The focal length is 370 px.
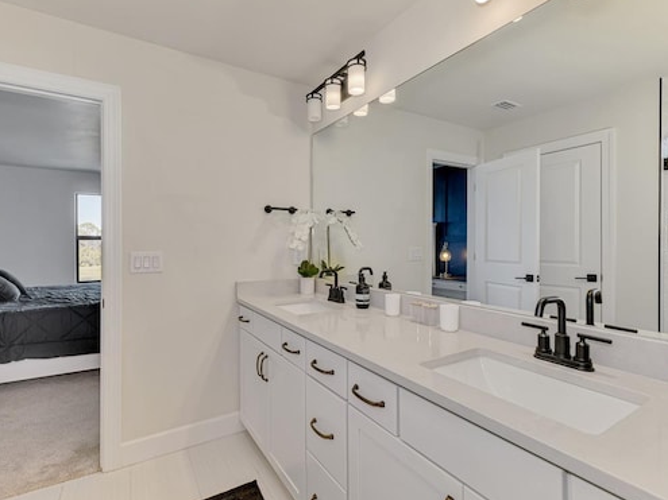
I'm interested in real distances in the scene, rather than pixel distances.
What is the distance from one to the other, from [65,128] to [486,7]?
429cm

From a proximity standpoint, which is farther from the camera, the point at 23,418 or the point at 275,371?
the point at 23,418

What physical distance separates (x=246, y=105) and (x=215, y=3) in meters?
0.69

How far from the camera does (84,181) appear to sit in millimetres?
6149

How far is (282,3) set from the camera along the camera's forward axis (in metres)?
1.77

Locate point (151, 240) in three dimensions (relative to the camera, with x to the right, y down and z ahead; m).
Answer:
(-1.07, -0.06, 2.11)

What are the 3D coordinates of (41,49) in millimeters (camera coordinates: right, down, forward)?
(-1507, -1033, 1818)

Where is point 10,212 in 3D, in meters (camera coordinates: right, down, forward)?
(-5.13, -0.60, 5.58)

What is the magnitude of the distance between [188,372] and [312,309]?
0.87 m

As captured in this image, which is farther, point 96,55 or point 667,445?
point 96,55

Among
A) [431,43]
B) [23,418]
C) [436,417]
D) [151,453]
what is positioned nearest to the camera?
[436,417]

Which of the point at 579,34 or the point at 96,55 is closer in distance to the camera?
the point at 579,34

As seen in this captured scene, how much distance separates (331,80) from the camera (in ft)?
7.32

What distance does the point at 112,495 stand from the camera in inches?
70.5

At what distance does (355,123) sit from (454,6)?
86 centimetres

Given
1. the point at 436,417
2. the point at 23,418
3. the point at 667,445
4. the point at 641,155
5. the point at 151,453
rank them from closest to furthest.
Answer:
1. the point at 667,445
2. the point at 436,417
3. the point at 641,155
4. the point at 151,453
5. the point at 23,418

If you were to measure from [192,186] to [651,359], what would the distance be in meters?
2.22

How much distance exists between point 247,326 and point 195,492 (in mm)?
874

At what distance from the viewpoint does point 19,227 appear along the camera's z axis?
18.6ft

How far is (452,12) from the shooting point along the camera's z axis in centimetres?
163

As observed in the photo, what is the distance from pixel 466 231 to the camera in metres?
1.75

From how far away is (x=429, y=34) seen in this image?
1.74 metres

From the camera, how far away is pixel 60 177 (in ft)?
19.6
